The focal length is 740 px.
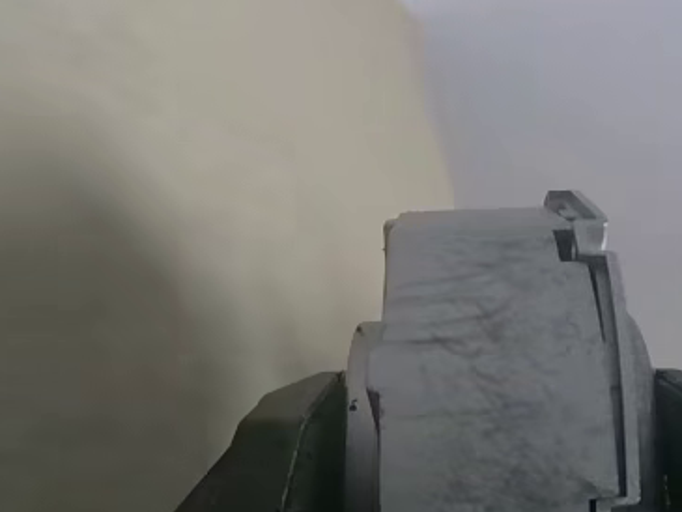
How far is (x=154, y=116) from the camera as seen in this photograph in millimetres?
200

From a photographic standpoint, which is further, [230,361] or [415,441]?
[230,361]

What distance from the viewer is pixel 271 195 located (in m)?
0.25

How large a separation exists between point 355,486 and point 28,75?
0.12m

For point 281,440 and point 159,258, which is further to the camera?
point 159,258

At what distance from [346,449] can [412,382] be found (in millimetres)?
13

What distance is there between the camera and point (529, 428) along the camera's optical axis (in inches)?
3.26

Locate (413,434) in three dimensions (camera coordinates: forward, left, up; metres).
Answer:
(0.084, -0.009, -0.021)

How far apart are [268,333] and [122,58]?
81 mm

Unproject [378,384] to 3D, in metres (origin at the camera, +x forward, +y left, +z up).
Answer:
(0.088, -0.005, -0.015)

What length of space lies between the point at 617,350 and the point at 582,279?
1.1cm

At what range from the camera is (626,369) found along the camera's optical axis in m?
0.09

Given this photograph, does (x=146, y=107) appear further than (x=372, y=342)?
Yes

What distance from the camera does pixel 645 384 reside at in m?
0.09

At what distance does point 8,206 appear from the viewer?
0.449 ft

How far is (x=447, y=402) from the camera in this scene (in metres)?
0.09

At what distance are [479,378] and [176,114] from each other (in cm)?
14.9

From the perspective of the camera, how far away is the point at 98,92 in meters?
0.18

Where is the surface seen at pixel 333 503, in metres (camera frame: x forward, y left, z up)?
(0.093, 0.001, -0.032)

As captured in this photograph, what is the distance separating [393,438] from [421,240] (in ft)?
0.10

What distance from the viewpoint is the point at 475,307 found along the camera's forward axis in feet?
0.31
